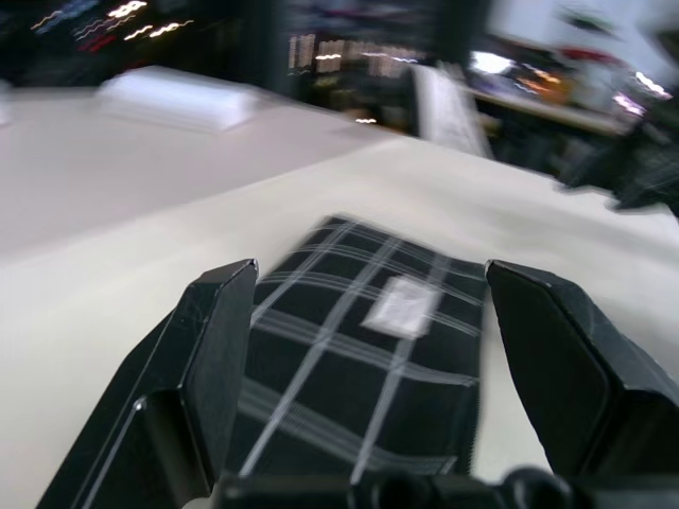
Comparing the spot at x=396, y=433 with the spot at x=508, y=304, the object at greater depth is the spot at x=396, y=433.
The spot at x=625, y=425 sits six centimetres from the camera.
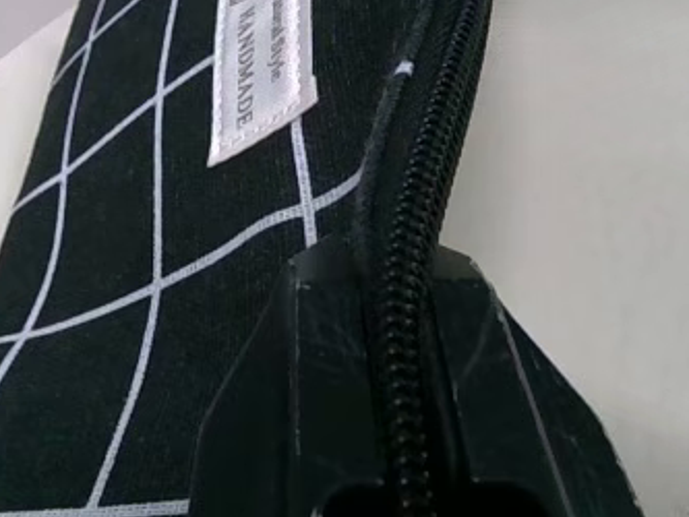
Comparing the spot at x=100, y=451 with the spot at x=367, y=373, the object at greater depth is the spot at x=100, y=451.
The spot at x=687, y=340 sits thirteen centimetres from the camera.
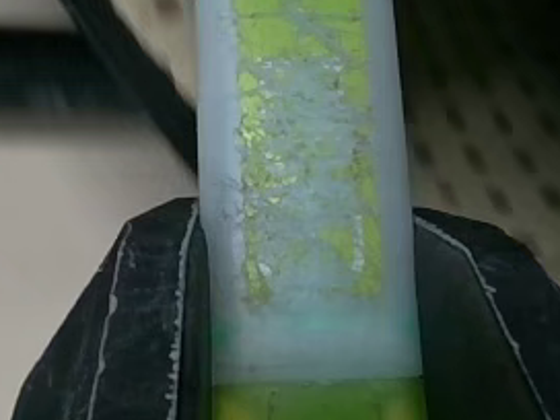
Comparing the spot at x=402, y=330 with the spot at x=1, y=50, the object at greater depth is the spot at x=1, y=50.
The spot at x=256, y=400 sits nine centimetres from the camera.
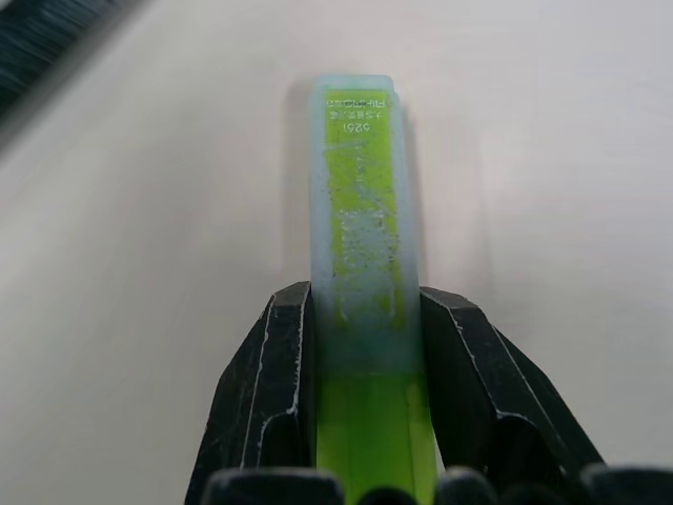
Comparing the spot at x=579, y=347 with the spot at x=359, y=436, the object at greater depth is the spot at x=579, y=347.
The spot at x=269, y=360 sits seven centimetres from the camera.
